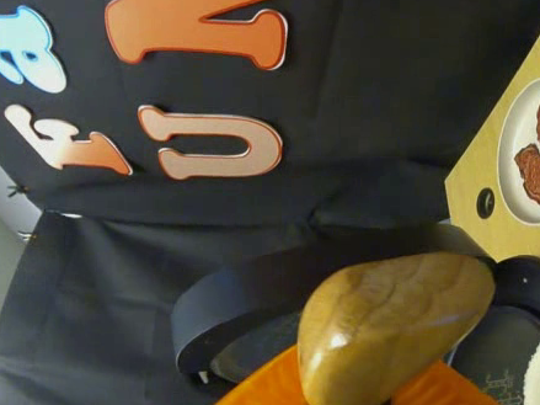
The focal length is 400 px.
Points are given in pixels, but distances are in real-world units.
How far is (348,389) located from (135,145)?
783mm

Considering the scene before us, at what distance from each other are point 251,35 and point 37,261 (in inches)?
38.08

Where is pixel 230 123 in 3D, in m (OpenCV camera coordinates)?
(-0.073, -0.157, 0.694)

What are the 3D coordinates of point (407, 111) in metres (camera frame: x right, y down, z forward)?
(0.231, -0.173, 0.619)

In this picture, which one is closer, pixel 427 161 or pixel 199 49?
pixel 199 49

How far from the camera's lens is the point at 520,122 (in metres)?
0.459

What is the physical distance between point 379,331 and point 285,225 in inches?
38.20

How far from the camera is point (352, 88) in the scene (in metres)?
0.589

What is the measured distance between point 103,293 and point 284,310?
1.009 m

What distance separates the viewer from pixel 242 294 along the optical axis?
0.633 ft

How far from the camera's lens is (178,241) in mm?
1074

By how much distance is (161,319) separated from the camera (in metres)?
1.048

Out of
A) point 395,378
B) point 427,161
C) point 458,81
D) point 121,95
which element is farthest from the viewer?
point 427,161

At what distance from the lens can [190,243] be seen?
3.497 feet

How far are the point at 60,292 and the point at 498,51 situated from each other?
4.102 feet

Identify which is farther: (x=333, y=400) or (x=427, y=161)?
(x=427, y=161)

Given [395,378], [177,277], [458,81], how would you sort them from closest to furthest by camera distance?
[395,378]
[458,81]
[177,277]

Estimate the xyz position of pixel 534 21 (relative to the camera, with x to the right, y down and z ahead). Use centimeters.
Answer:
(36.1, -28.1, 40.1)

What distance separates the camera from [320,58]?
1.782ft

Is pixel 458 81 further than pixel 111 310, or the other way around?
pixel 111 310

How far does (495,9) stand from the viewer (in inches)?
15.87

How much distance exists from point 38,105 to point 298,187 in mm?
611

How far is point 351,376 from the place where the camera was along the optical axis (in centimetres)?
8.5
